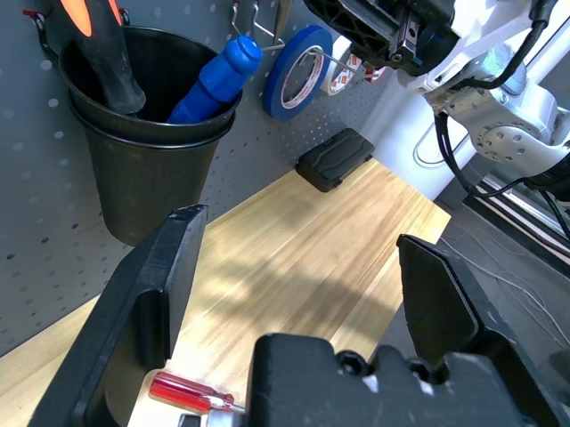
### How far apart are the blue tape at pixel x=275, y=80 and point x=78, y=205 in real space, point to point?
Roughly 22.8 centimeters in a straight line.

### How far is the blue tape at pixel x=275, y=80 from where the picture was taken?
Close to 37.6 centimeters.

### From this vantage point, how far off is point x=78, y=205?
Point x=78, y=205 sits about 27.3 centimeters away.

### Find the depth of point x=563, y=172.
Roughly 33.8 centimeters from the viewpoint.

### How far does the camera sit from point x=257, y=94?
About 39.0 centimeters from the camera.

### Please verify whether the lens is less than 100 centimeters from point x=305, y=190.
Yes.

